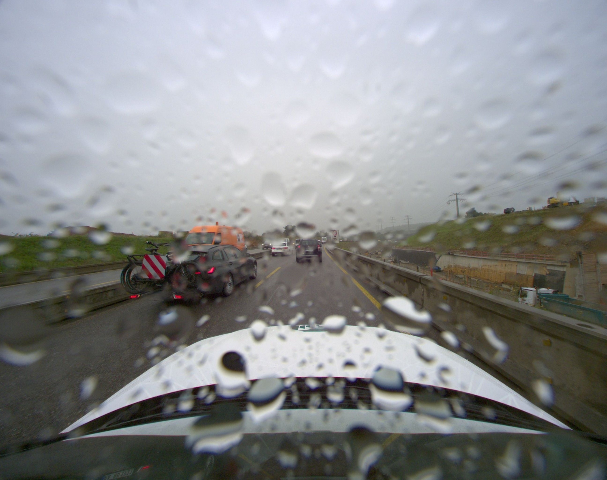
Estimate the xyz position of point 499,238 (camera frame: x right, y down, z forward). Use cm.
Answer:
(4854, -13, 5761)

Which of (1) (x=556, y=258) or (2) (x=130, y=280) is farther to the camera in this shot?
(1) (x=556, y=258)

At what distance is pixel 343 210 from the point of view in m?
34.0

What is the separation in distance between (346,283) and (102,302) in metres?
31.3

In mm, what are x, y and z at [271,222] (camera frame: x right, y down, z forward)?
(-3536, -1550, 22001)

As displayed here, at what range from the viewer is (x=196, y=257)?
4971mm

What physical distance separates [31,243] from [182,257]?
22.9 metres

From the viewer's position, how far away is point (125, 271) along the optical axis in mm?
4488

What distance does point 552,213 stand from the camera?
166 feet

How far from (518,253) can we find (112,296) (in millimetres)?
56146

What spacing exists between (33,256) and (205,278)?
20584 millimetres

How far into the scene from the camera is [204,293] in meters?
5.25

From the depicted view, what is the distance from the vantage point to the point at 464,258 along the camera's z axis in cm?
6017

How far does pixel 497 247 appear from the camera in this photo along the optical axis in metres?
53.7

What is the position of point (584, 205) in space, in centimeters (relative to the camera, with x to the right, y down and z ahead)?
(5885, -692, 4828)

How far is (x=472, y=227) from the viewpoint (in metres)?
77.6

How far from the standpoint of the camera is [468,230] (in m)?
77.5

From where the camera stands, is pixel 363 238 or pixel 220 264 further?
pixel 363 238

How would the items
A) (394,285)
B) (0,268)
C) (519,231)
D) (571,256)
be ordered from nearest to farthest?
(394,285) → (0,268) → (571,256) → (519,231)

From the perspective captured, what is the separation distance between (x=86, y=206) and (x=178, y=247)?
1.64 m

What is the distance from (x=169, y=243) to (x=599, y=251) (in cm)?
5593

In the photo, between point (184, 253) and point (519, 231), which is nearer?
point (184, 253)

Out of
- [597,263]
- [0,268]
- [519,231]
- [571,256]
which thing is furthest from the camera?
[519,231]
